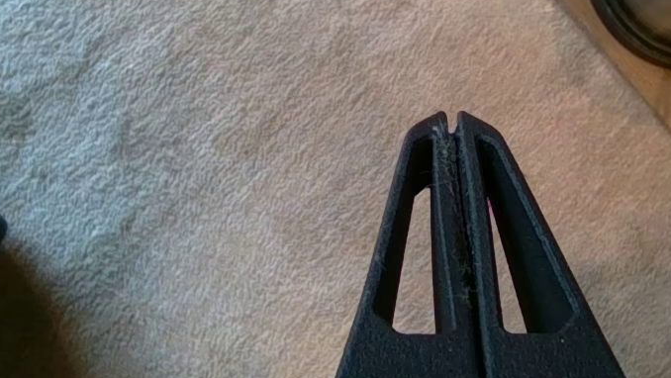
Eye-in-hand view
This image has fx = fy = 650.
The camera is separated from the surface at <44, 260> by 26.9 inches.
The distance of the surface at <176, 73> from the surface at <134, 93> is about 1.9 inches.
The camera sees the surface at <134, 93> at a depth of 26.9 inches.
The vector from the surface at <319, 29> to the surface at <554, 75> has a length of 9.8 inches.
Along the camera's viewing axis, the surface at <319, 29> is 26.5 inches out.
